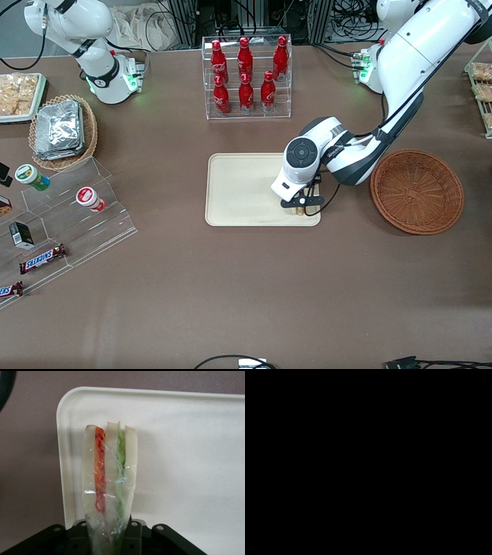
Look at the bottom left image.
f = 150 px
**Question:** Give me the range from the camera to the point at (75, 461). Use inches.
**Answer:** 7.5 in

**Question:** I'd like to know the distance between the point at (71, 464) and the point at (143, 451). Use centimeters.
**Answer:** 9.3 cm

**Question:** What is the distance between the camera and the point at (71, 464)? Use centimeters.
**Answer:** 19.3 cm

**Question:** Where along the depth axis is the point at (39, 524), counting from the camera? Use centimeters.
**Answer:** 23.5 cm

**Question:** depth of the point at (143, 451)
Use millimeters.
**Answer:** 179 mm

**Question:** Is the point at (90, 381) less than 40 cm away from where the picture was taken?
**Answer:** yes

